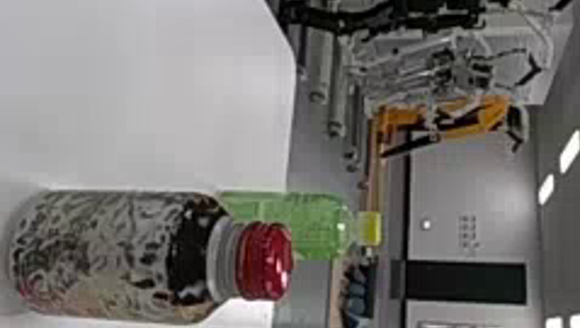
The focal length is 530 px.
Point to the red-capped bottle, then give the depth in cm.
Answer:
[117,256], 25.4 cm

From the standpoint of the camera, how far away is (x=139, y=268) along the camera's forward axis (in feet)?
0.821

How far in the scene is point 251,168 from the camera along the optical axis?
0.595m

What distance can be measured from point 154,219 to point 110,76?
13.8cm

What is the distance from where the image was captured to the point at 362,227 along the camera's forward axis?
46.7cm

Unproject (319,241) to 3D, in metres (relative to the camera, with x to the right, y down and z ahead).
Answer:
(0.027, 0.068, 0.460)

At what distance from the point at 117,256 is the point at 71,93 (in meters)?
0.118

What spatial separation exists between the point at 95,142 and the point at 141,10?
0.107 metres

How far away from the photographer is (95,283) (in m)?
0.257

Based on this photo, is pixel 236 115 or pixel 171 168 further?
pixel 236 115

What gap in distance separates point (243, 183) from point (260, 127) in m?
0.081

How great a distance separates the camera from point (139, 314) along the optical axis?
26.1cm

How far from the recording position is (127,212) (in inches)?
10.42

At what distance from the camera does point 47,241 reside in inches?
10.48

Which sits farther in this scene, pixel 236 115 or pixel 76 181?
pixel 236 115

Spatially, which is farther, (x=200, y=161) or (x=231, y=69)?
(x=231, y=69)

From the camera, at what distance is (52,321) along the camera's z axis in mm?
310

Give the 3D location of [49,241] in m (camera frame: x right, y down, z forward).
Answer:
(-0.112, 0.037, 0.266)
